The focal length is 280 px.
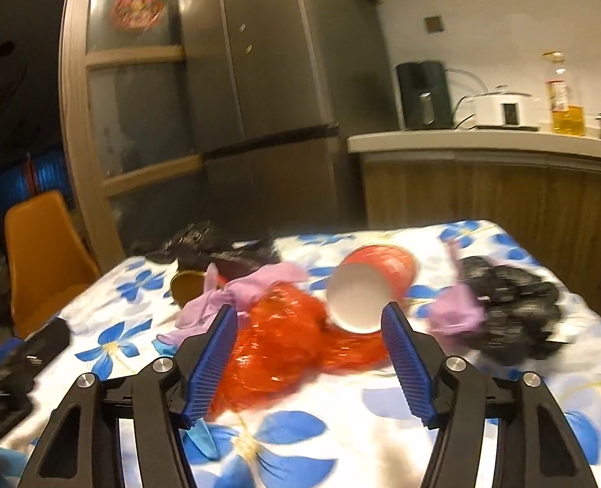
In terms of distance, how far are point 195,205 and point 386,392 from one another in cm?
131.7

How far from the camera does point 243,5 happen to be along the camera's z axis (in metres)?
0.734

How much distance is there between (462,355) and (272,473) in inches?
6.04

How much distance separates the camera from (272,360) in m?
0.167

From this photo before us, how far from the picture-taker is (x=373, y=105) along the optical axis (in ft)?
3.290

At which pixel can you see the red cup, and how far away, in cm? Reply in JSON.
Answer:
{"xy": [368, 289], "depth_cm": 18.5}

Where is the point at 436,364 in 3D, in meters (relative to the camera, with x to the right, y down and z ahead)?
(0.042, 0.037, 0.073)

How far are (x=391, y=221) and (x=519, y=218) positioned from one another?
1.414 feet

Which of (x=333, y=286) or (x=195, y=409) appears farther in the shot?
(x=333, y=286)

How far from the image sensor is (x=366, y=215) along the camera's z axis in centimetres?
97.9

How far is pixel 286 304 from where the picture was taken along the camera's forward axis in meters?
0.187

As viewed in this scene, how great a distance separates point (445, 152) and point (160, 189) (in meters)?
1.152

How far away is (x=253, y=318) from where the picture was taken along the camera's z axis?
17.9 centimetres

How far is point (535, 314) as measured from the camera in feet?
0.440

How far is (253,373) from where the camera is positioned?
0.537ft

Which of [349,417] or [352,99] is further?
[352,99]

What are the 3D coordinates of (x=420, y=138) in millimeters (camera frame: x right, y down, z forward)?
(349, -307, 725)

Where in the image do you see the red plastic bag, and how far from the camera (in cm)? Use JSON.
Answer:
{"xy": [278, 344], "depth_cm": 16.8}
